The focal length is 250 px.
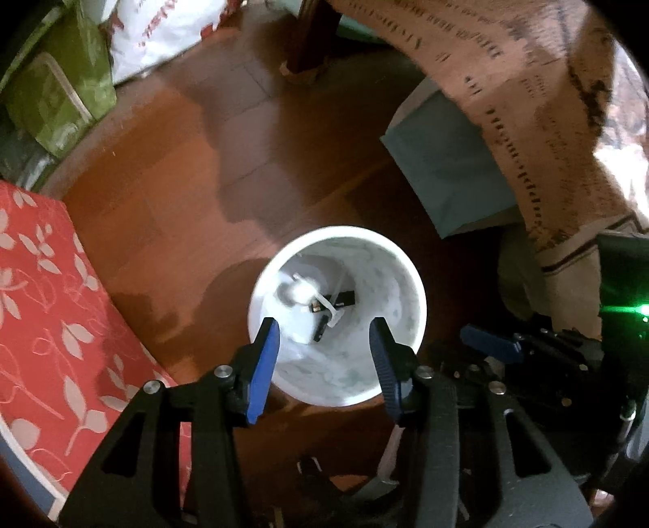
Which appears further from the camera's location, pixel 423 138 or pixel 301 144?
pixel 301 144

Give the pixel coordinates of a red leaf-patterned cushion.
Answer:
(44, 305)

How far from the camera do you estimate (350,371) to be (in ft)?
0.966

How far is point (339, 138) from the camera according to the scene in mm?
430

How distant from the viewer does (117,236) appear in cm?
32.5

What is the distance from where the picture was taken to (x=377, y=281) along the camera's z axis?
0.334 m

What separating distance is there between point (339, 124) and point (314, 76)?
12.5cm

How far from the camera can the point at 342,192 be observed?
16.90 inches

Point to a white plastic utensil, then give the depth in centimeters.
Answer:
(334, 312), 39.8 centimeters

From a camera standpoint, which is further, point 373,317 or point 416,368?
point 373,317

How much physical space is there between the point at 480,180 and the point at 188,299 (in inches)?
20.06

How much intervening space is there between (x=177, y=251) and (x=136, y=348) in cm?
18.1

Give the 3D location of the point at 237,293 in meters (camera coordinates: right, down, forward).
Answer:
(-0.141, 0.050, 0.384)

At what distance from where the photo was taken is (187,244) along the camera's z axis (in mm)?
363

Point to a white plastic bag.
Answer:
(162, 29)

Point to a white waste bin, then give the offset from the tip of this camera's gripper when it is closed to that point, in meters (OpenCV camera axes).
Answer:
[410,280], offset (0.092, -0.015, 0.127)

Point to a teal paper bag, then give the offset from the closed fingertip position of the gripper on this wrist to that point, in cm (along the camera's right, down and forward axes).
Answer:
(450, 162), offset (20.9, -20.0, 22.1)

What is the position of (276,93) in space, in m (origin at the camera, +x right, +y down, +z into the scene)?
(-0.095, -0.332, 0.401)

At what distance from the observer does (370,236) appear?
246 millimetres

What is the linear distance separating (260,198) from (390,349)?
361 mm

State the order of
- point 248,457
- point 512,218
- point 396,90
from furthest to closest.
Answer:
point 396,90, point 248,457, point 512,218

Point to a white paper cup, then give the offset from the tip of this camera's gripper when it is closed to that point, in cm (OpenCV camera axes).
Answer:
(298, 291), offset (-4.3, 1.2, 26.9)

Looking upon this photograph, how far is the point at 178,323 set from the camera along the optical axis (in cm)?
35.5
